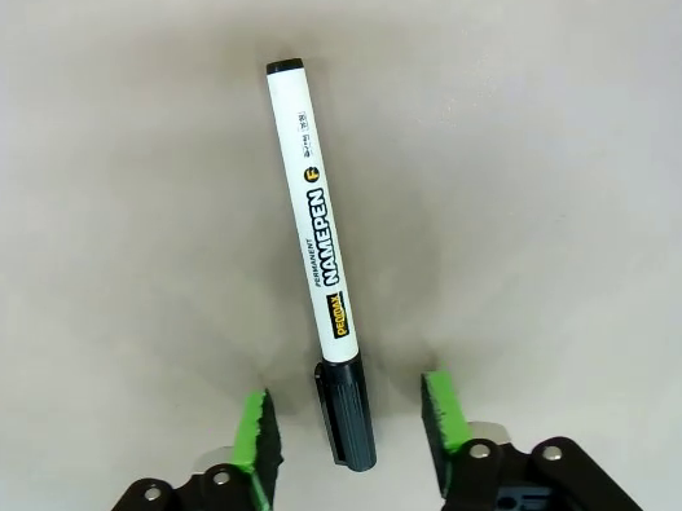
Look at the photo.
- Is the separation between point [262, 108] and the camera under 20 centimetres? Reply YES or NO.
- YES
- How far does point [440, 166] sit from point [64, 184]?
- 11.5 centimetres
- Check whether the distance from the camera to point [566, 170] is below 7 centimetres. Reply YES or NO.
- NO
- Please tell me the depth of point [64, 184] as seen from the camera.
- 12.9 centimetres
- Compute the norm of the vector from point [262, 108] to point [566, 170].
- 9.2 centimetres
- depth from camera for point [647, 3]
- 10.9 centimetres
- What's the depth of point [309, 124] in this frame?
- 12.4 centimetres
